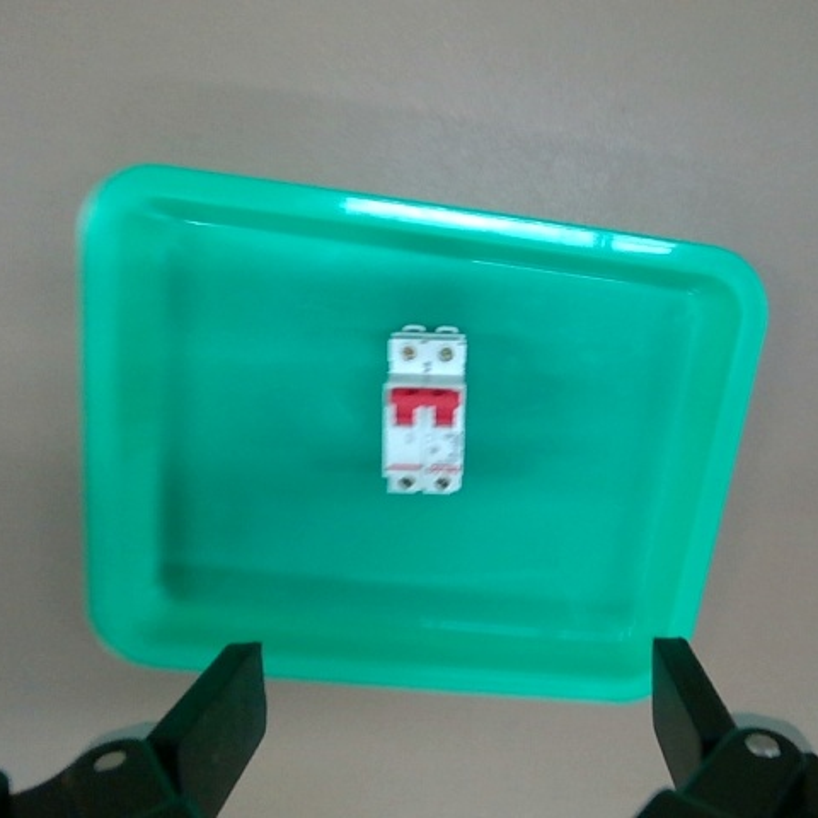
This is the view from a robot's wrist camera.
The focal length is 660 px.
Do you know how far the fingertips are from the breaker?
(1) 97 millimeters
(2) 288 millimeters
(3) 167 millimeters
(3) 167 millimeters
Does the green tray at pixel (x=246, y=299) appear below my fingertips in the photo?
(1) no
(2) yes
(1) no
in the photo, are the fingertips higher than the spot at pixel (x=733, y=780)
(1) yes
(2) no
(1) yes
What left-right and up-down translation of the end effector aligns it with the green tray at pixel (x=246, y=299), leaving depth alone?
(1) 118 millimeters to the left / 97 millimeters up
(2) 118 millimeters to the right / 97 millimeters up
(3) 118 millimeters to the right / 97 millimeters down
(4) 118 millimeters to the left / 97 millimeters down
(1) 118 millimeters to the left / 97 millimeters up
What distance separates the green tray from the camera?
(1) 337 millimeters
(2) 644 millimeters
(1) 337 millimeters
